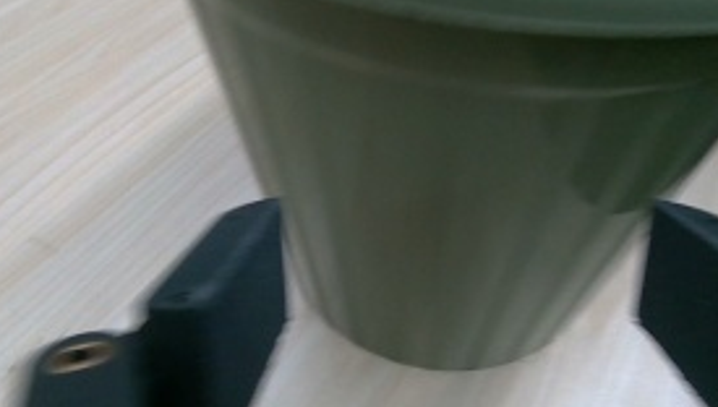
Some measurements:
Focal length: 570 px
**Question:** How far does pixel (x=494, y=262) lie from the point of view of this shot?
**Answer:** 17.4 cm

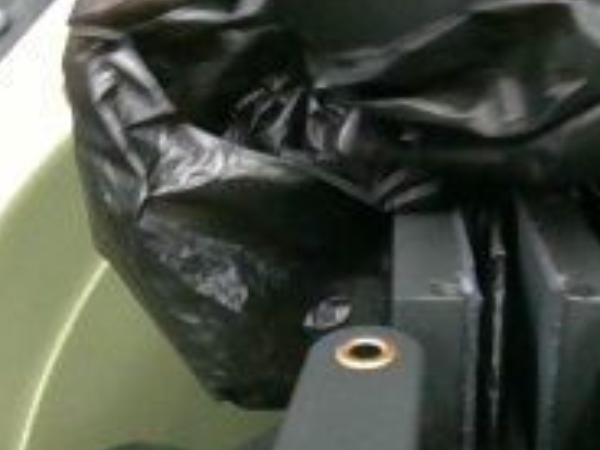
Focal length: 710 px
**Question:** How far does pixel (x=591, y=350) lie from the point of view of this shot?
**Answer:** 7.1 cm

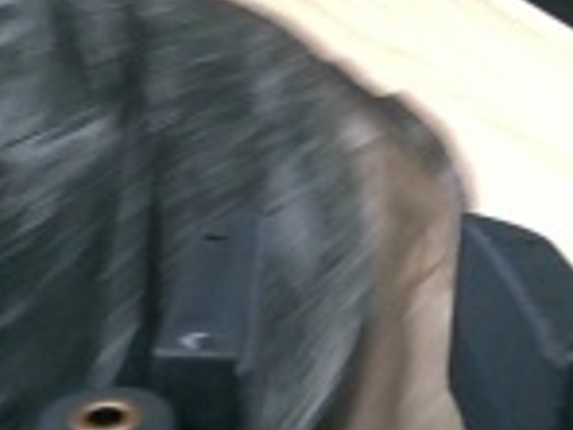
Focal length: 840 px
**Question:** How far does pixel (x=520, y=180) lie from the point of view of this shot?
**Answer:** 45.8 cm

